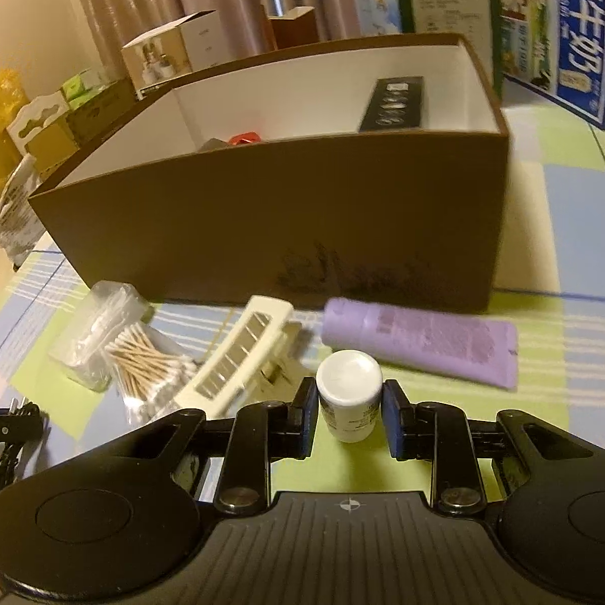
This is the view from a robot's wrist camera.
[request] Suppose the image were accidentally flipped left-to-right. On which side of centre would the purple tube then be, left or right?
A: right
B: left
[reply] B
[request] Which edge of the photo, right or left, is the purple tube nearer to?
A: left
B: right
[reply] B
